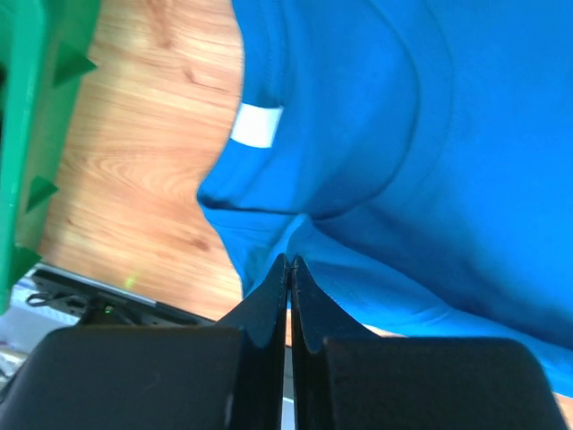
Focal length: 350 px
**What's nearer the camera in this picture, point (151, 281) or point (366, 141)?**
Point (366, 141) is in front.

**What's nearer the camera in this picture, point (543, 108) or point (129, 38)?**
Point (543, 108) is in front.

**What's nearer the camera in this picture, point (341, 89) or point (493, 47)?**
Point (493, 47) is in front.

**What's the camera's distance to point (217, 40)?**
17.8 cm from the camera.

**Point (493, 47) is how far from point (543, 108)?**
3.7 cm or so.

